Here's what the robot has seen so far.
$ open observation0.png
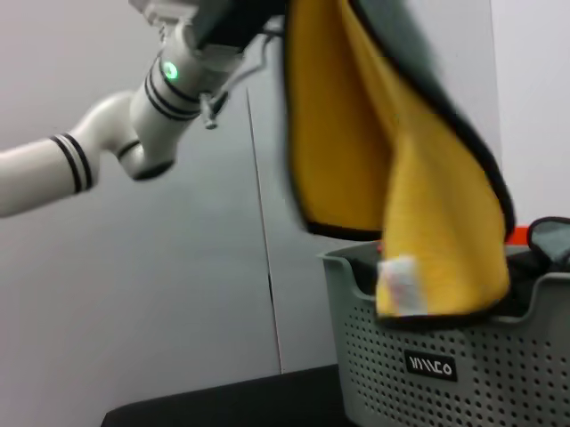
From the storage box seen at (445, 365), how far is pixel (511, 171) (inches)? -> approximately 18.9in
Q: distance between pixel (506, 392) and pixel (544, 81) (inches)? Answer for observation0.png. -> approximately 20.0in
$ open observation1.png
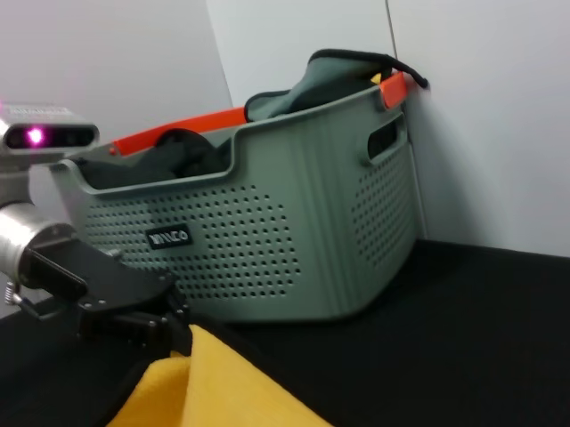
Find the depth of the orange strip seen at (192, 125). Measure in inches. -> approximately 30.3in
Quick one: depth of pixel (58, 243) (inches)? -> approximately 17.1in
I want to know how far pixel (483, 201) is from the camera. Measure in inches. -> approximately 21.9in
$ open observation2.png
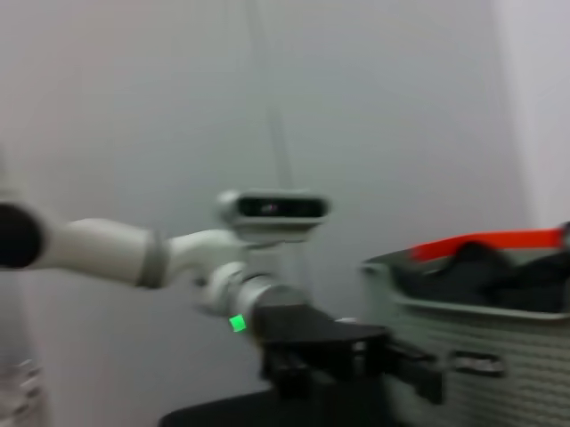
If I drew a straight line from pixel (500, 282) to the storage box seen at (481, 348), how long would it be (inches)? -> approximately 4.4in
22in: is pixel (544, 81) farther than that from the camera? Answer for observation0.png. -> yes
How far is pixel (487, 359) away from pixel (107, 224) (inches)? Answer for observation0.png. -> approximately 20.2in
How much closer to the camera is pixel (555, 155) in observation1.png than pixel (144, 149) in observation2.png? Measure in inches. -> 11.2in
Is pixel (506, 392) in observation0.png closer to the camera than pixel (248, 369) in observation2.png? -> yes
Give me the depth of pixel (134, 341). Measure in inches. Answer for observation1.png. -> approximately 14.9in
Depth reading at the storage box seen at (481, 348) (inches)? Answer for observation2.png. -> approximately 18.9in
